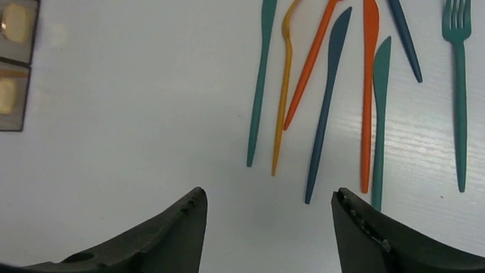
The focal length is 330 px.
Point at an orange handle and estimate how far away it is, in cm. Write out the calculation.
Location: (317, 42)
Edge pixels: (285, 129), (333, 0)
Span in pixels = √((333 − 285)² + (129 − 0)²) = 138 px
Actual span ≈ 12.9 cm
Depth = focal length × actual span / span in pixels = 330 × 12.9 / 138 = 30.8 cm
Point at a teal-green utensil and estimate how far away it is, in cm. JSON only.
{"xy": [456, 18], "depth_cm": 28.5}
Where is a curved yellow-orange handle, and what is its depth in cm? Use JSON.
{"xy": [285, 28], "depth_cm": 31.3}
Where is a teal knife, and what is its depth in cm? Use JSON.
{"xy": [381, 66], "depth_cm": 29.9}
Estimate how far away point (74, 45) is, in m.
0.372
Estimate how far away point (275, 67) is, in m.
0.321
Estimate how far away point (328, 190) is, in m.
0.309
